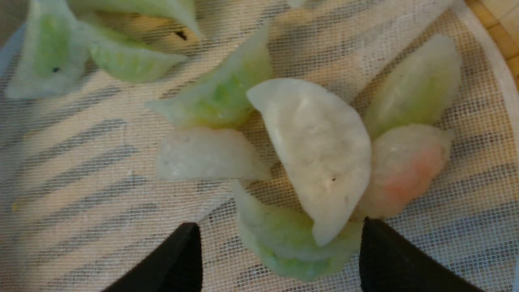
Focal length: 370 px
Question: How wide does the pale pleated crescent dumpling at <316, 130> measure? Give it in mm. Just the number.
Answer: 32

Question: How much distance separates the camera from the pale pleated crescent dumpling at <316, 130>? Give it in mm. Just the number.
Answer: 134

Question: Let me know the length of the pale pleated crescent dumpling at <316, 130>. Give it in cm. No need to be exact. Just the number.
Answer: 5

